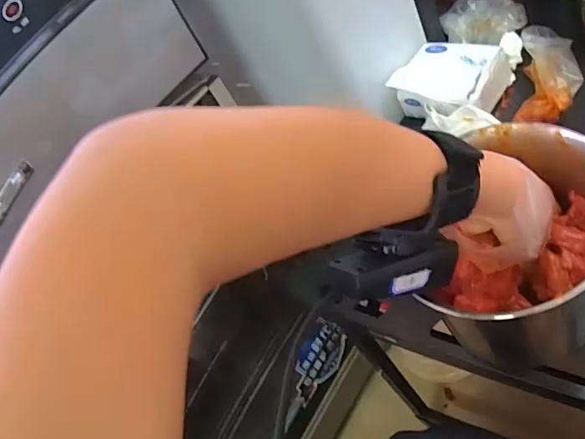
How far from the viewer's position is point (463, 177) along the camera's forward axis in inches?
9.40

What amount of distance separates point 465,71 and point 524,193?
0.288 m

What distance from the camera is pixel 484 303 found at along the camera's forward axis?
0.309 meters

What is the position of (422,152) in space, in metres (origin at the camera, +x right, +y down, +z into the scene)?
(0.058, -0.031, 0.230)

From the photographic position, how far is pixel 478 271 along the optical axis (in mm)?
324

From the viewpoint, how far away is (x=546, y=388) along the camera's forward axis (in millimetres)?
317

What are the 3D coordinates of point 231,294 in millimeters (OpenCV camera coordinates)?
(-138, 155, 1124)

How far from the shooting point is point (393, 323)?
415 millimetres

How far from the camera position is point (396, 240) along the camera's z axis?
0.855ft

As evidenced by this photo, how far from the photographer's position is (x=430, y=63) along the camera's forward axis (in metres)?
0.548

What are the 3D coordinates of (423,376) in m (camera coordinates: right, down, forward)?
(0.219, 0.268, 0.827)

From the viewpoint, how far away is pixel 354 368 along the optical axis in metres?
0.818

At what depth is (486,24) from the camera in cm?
58.4
